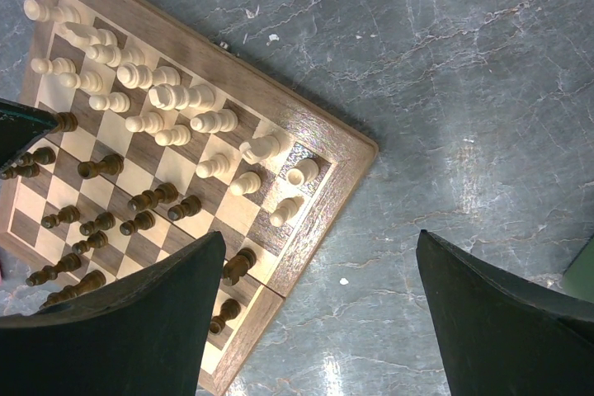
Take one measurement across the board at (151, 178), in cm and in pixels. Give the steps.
Actual span ≈ 28.7 cm
Endpoints: (21, 96), (301, 272)
Apparent span = √((301 - 21)² + (272 - 96)²) = 331 px
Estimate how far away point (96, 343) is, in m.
0.066
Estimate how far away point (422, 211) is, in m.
0.274
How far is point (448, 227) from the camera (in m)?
0.272
